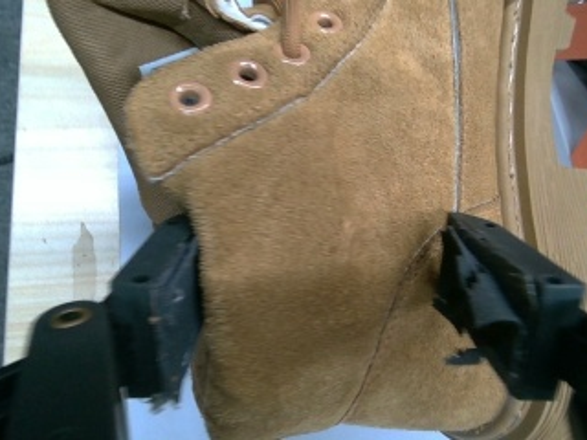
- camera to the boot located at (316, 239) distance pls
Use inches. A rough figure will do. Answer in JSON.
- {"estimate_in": 4}
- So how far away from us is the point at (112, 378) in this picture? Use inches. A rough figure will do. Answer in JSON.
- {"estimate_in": 2}
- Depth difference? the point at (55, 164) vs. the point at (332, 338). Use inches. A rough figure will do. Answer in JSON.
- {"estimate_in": 4}
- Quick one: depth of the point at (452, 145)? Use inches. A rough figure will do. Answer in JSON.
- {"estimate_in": 5}
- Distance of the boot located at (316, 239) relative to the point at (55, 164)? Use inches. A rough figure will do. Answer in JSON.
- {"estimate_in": 6}
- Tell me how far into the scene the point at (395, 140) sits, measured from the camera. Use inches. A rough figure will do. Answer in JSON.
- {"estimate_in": 5}
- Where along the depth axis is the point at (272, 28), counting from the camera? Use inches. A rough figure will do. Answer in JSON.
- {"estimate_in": 4}
